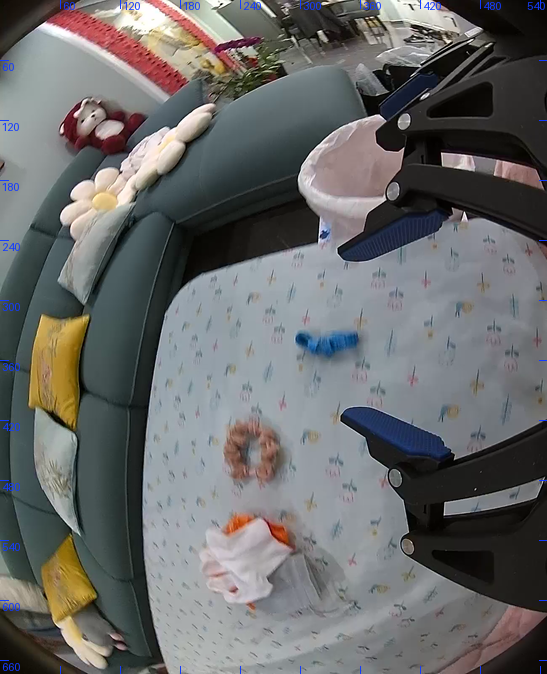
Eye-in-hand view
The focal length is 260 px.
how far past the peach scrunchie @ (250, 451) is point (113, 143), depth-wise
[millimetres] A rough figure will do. 793 millimeters
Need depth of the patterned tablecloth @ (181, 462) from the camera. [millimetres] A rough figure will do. 333 millimeters
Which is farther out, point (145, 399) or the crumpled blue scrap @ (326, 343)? Point (145, 399)
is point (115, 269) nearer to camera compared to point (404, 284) No
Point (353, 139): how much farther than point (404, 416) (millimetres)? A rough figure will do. 128 millimeters
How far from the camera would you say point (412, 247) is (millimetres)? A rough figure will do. 239 millimeters
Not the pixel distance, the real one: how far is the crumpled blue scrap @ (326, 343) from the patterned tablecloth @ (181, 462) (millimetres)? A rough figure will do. 273 millimeters
